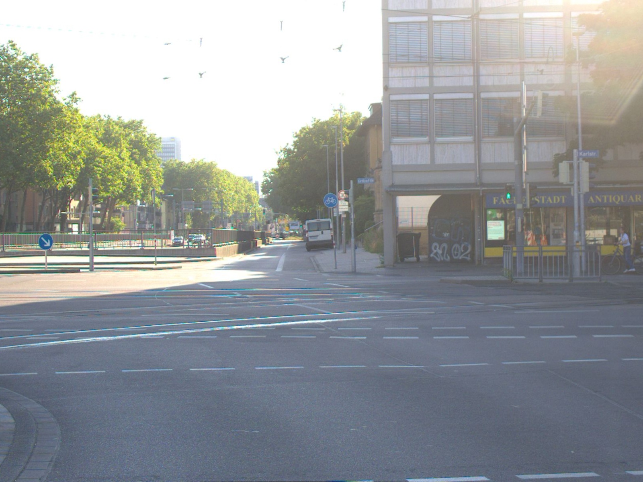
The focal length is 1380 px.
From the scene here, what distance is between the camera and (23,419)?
11.0 m

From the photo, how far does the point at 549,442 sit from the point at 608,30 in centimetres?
4132

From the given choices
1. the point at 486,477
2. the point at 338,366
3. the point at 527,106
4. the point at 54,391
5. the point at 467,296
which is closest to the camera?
the point at 486,477

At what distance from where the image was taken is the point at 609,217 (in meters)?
55.2

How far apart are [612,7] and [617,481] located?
42.2m

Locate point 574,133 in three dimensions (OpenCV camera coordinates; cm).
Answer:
(998, -423, 5459)

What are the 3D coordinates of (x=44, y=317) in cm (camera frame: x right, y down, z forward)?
(-475, 131, 2351)

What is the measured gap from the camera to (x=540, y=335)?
19.1 m

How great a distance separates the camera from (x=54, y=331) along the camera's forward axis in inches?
802

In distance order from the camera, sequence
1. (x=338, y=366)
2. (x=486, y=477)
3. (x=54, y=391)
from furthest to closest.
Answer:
(x=338, y=366) > (x=54, y=391) > (x=486, y=477)

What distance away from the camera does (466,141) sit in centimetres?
5493

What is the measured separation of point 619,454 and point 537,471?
2.97ft

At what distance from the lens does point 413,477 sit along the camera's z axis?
852cm

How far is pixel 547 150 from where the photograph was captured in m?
54.7

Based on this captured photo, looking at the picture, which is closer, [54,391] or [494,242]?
[54,391]

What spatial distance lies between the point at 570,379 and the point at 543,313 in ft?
31.3

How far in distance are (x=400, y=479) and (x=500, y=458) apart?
99 cm

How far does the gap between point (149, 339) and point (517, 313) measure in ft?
24.3

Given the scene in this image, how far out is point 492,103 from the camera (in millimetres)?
54815

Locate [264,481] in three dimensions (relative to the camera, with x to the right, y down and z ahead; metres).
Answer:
(-0.34, 1.44, 8.30)

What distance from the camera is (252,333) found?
1956 cm

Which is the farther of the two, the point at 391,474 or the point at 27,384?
the point at 27,384

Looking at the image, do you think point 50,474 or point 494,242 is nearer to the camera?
point 50,474
